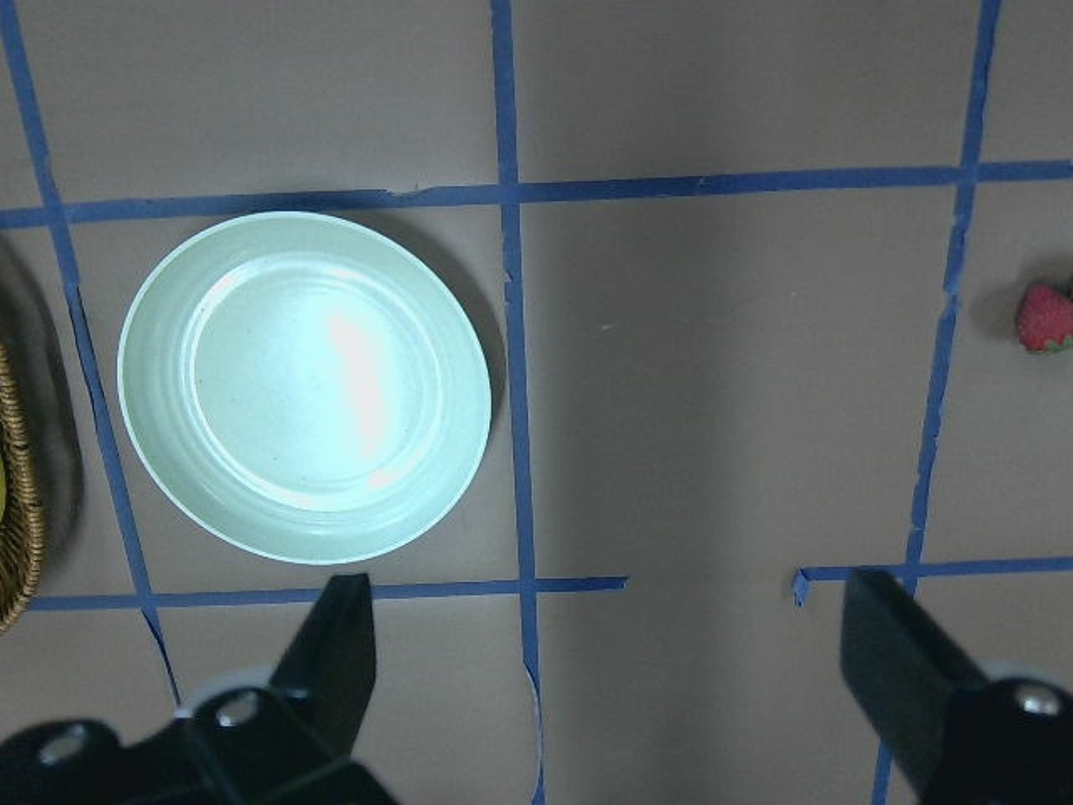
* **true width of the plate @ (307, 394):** 19.5 centimeters
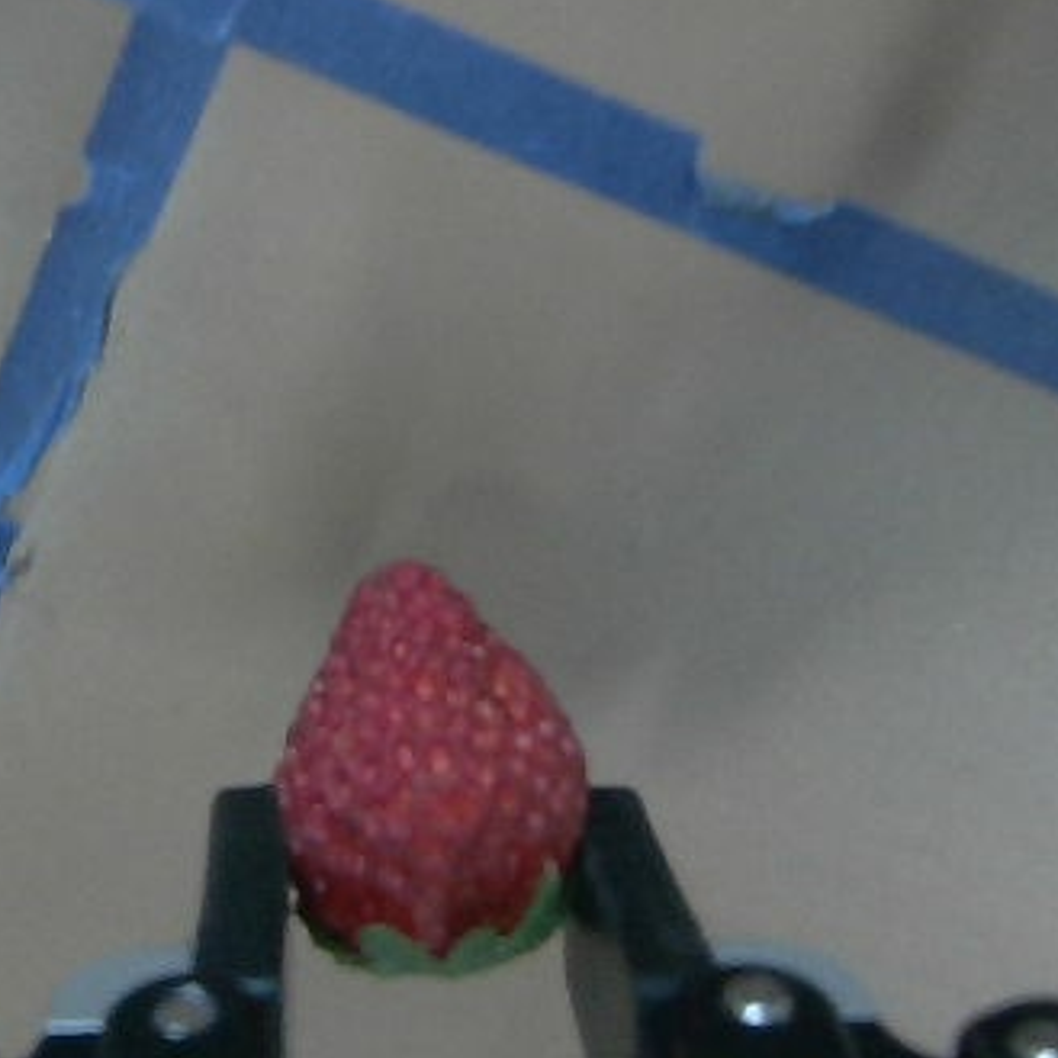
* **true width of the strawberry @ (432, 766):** 2.8 centimeters
